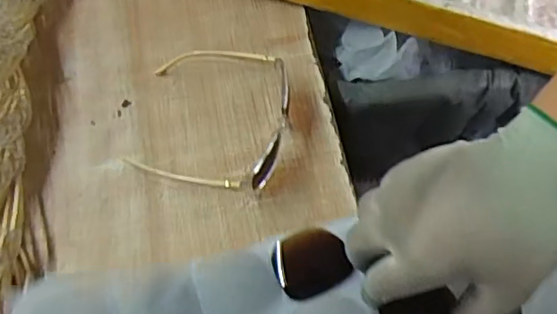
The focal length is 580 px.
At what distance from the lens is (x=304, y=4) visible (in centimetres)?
63.0

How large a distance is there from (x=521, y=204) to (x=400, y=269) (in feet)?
0.25

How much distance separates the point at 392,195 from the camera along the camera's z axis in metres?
0.36

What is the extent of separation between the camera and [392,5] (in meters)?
0.59

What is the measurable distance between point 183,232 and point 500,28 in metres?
0.37

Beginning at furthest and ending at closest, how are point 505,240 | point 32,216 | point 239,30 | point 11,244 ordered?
point 239,30 > point 32,216 > point 11,244 > point 505,240

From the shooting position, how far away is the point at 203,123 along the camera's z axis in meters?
0.58

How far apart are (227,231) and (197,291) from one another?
135mm

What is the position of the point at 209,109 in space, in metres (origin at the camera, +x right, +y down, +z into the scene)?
(-0.071, -0.048, 0.585)

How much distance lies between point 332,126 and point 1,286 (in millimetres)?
331

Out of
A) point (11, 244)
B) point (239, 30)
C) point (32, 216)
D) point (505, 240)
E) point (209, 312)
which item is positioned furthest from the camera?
point (239, 30)

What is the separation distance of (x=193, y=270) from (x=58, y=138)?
25.7 centimetres

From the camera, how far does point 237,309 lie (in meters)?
0.39

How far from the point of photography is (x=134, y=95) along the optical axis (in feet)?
1.94

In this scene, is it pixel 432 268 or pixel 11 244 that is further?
pixel 11 244

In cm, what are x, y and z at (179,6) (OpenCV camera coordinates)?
(-11.1, -16.9, 64.9)

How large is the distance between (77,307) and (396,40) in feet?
1.37

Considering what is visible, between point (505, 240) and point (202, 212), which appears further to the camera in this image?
point (202, 212)

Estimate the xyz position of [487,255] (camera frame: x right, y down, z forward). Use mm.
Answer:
(115, 54, 316)

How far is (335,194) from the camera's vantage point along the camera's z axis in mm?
541

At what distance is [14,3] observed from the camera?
0.57 meters

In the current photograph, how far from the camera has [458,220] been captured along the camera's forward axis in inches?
12.57

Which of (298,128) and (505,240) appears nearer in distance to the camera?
(505,240)
